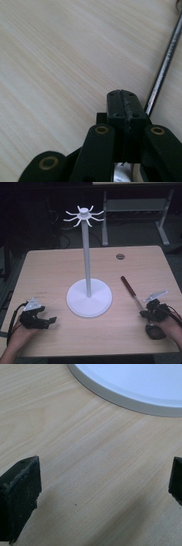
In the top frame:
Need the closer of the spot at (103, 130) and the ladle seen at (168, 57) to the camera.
The spot at (103, 130), it seems.
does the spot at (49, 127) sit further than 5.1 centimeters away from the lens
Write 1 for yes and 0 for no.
1
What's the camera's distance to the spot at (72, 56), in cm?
Maybe 13.2 centimeters.
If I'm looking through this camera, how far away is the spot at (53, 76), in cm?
Maybe 12.9 centimeters.
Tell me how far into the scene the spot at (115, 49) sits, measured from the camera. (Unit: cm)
About 13.0 centimeters from the camera.
